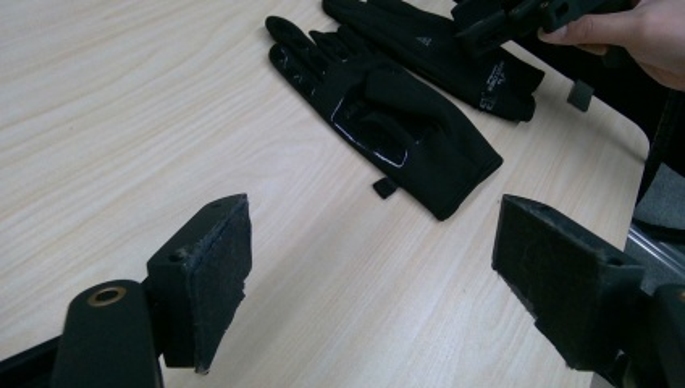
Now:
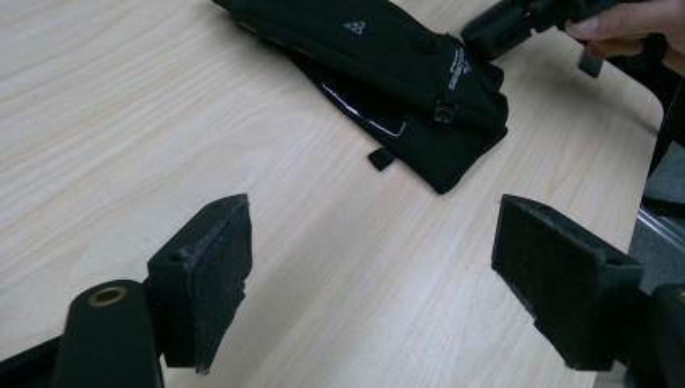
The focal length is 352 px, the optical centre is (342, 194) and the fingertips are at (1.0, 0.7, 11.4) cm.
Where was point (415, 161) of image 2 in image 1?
[417, 189]
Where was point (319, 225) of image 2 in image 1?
[326, 249]
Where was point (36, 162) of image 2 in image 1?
[71, 188]
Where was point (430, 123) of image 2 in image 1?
[431, 154]
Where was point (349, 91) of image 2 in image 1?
[355, 124]
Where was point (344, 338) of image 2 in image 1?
[349, 356]
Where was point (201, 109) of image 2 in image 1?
[220, 140]
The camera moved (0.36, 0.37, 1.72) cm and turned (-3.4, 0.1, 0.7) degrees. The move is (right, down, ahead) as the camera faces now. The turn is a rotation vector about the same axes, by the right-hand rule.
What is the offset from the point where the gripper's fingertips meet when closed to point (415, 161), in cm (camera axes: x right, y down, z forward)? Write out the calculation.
Match in image 1: (417, 189)
Lens distortion: small
Without the rotation = (417, 189) rotated by (3.4, -0.1, -0.7) degrees = (416, 167)
Disparity in y = 167 - 161 = 6 px, too small to triangulate
Depth by eye ≈ 22.9 cm
Right of the camera = (x - centre x) · depth / focal length = (415 - 342) · 22.9 / 352 = 4.7 cm
Down from the camera = (y - centre y) · depth / focal length = (161 - 194) · 22.9 / 352 = -2.1 cm
Offset = (right, down, depth) - fingertips = (4.7, -2.1, 22.9) - (1.0, 0.7, 11.4) = (3.7, -2.8, 11.5) cm
Between the fingers? no
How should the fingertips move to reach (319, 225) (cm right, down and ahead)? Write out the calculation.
Match in image 1: (326, 249)
Lens distortion: small
Without the rotation = (326, 249) rotated by (3.4, -0.1, -0.7) degrees = (326, 228)
Disparity in x = 326 - 319 = 7 px, too small to triangulate
Depth by eye ≈ 20.2 cm
Right of the camera = (x - centre x) · depth / focal length = (319 - 342) · 20.2 / 352 = -1.3 cm
Down from the camera = (y - centre y) · depth / focal length = (225 - 194) · 20.2 / 352 = 1.8 cm
Offset = (right, down, depth) - fingertips = (-1.3, 1.8, 20.2) - (1.0, 0.7, 11.4) = (-2.3, 1.1, 8.8) cm
Between the fingers? no
